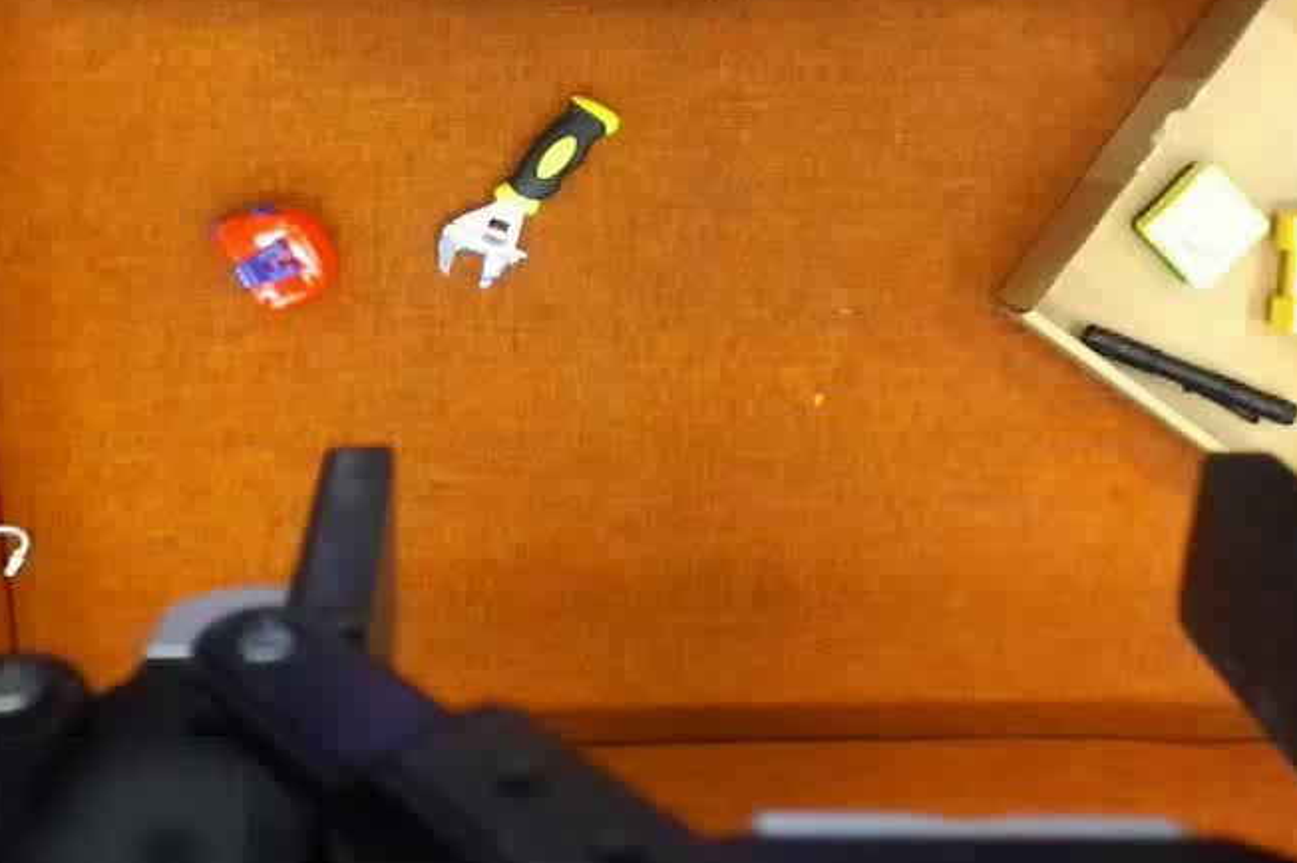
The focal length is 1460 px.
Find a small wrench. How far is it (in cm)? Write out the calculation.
Location: (480, 233)
Opposite edges: (475, 251), (613, 113)
Apparent span = √((613 - 475)² + (251 - 113)²) = 195 px
Real span ≈ 10.8 cm
Depth = focal length × real span / apparent span = 1460 × 10.8 / 195 = 80.9 cm
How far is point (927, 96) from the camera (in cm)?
83.3
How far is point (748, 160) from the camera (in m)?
0.833
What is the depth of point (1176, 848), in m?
0.096
